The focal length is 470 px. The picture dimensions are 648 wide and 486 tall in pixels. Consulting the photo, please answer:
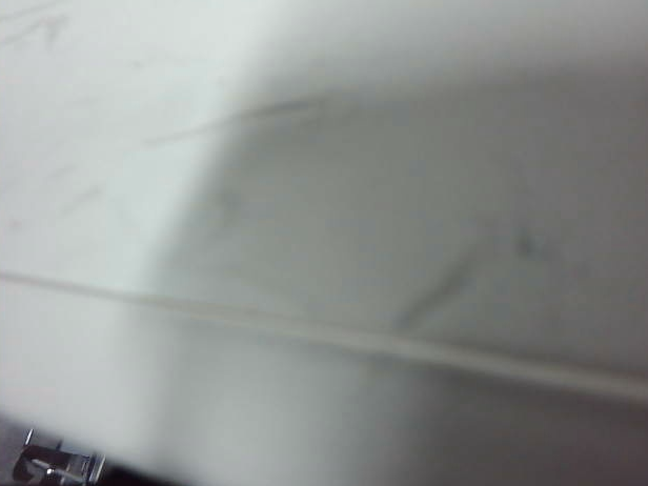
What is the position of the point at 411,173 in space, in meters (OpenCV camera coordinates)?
(0.027, -0.022, 0.146)

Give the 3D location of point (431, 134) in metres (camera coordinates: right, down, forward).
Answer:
(0.034, -0.034, 0.147)

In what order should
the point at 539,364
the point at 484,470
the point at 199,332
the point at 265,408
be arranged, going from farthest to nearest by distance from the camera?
the point at 199,332 → the point at 539,364 → the point at 265,408 → the point at 484,470

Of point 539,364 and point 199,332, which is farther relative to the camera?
point 199,332

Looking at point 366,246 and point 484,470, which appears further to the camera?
point 366,246

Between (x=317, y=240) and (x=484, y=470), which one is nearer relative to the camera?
(x=484, y=470)

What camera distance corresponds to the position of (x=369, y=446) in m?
0.127

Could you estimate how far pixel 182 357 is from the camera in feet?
0.534

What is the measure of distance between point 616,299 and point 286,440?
3.80 inches

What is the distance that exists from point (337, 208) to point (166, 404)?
0.087 metres

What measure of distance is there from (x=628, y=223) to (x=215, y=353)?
127 millimetres

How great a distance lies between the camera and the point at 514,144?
0.449ft

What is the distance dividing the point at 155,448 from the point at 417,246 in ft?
0.348

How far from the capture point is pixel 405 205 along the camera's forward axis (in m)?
0.144

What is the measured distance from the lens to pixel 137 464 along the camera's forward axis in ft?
0.512

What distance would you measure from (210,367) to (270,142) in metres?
0.080

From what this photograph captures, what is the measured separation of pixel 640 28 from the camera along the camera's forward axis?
131 mm

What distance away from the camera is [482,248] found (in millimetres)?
132

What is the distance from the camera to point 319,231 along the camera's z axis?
6.03 inches

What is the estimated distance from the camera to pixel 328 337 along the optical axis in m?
0.142

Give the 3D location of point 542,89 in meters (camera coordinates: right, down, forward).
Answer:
(0.064, -0.045, 0.138)

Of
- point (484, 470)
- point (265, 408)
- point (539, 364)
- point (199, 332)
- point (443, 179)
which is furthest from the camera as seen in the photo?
point (199, 332)
